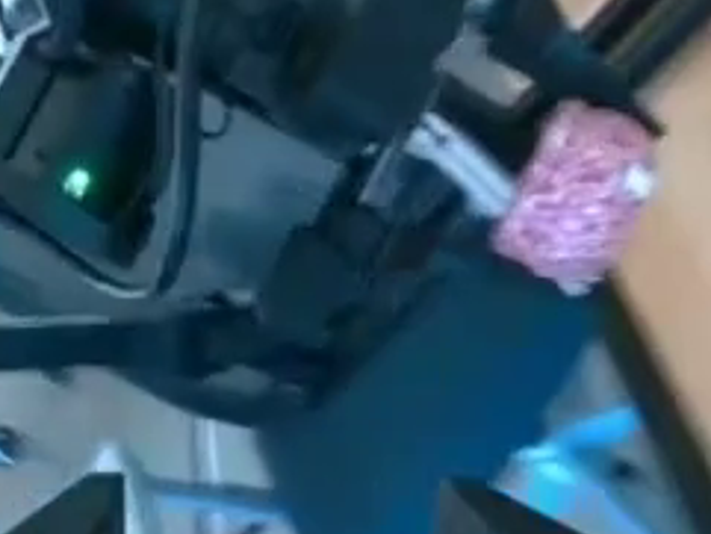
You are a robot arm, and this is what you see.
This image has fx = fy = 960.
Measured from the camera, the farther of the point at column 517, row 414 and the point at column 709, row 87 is the point at column 517, row 414.
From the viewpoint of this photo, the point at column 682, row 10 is 65.6 cm away.
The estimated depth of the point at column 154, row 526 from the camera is 115.4 cm.
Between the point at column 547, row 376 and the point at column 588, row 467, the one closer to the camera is the point at column 547, row 376.
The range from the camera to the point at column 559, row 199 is 37.0 cm.
